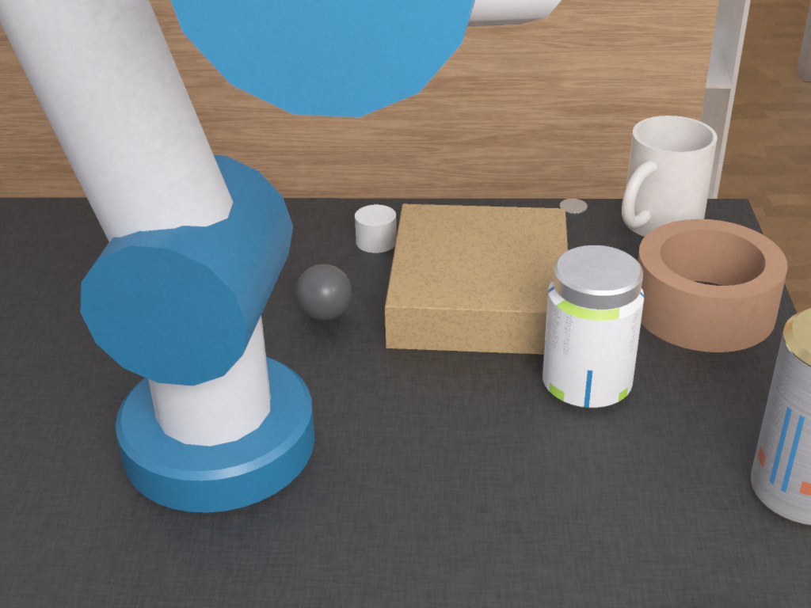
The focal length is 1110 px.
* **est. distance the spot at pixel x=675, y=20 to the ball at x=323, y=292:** 0.555 m
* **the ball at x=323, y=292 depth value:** 0.819 m
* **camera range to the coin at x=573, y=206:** 0.975 m
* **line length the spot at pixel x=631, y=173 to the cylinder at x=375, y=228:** 0.217 m
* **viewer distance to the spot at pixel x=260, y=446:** 0.684 m
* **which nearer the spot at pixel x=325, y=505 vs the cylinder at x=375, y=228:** the spot at pixel x=325, y=505
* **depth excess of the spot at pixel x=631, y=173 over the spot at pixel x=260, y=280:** 0.297 m
